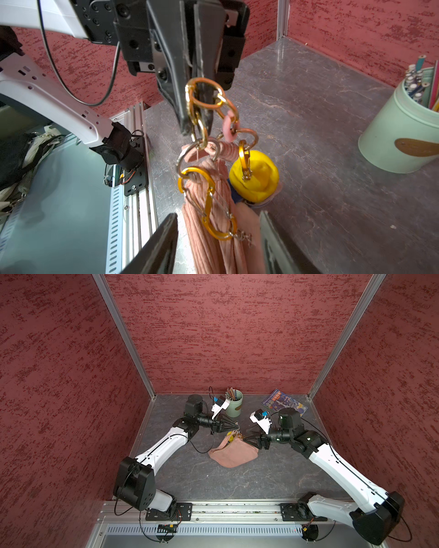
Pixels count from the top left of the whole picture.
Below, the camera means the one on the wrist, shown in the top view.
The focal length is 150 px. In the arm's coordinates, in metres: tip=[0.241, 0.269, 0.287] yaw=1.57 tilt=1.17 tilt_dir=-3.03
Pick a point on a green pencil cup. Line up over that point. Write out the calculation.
Green pencil cup: pixel (398, 133)
Where the gripper would land: (251, 255)
Gap right in the picture ≈ 0.276 m
Gap up in the picture ≈ 0.148 m
Picture right, in the arm's axes = (cos(yaw), sin(yaw)) = (cos(1.57), sin(1.57)) = (0.001, 1.000)
Picture up, in the arm's axes = (-sin(yaw), cos(yaw)) = (-1.000, 0.001)
Move = gap right · picture right + gap up · picture up = 0.276 · (0.001, 1.000) + 0.148 · (-1.000, 0.001) = (-0.148, 0.276) m
Goal = tip + move = (0.241, 0.269) + (-0.148, 0.276) = (0.093, 0.545) m
Length of the move = √((-0.148)² + 0.276²) = 0.313 m
Lined up already (within 0.02 m)? 0.313 ≥ 0.02, so no
